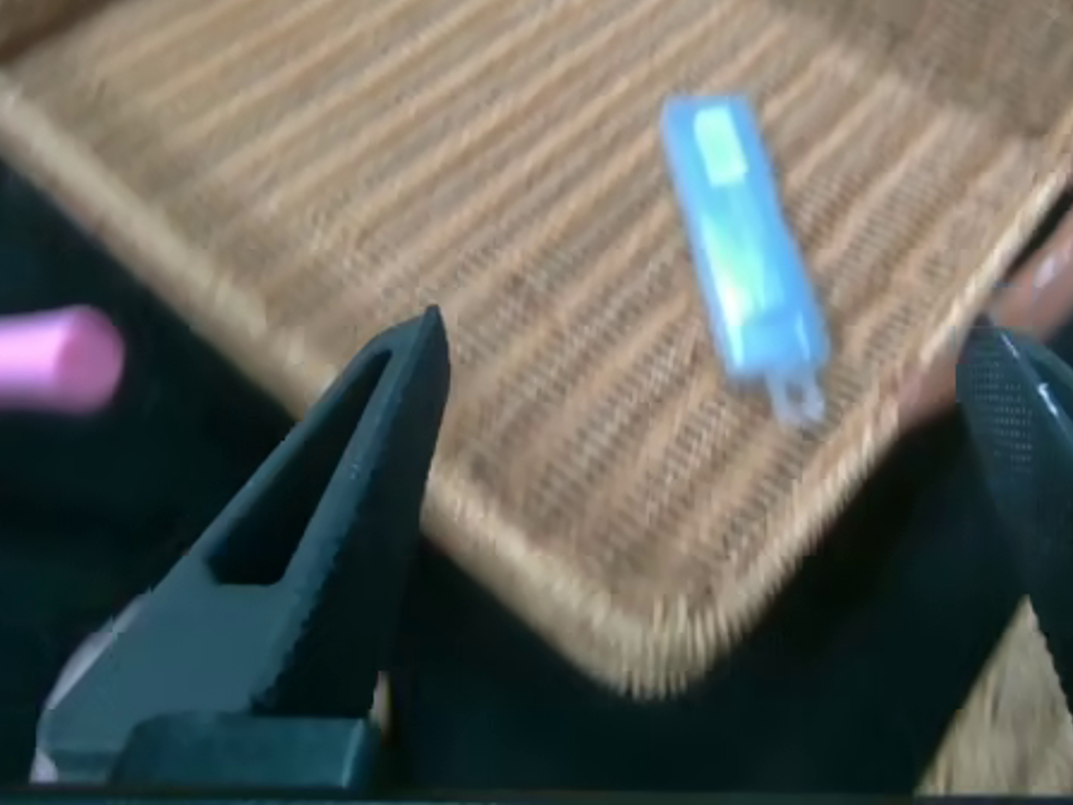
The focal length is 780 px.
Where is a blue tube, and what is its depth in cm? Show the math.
Location: (741, 243)
Edges: (697, 274), (796, 246)
Apparent size = √((796 - 697)² + (274 - 246)²) = 103 px
Actual size ≈ 3.6 cm
Distance = focal length × actual size / apparent size = 780 × 3.6 / 103 = 27.3 cm
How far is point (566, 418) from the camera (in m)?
0.258
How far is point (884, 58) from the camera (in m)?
0.348
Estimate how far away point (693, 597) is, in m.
0.232
